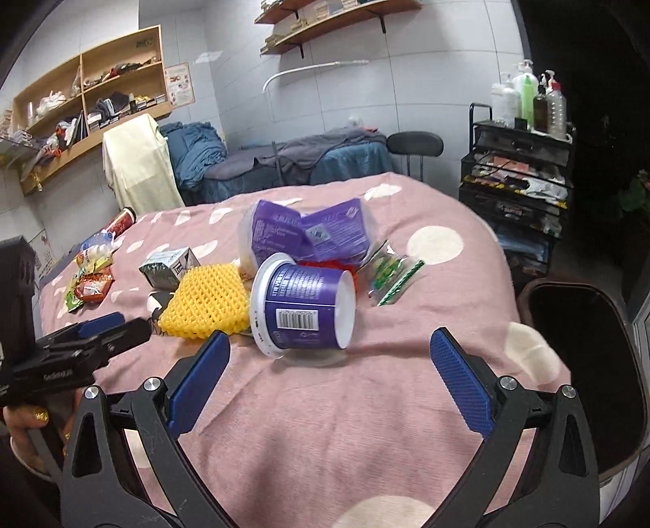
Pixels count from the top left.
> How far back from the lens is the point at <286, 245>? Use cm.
25.2
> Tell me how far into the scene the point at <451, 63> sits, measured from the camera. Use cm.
81.6
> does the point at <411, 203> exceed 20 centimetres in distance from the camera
yes
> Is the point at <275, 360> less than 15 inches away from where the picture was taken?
yes
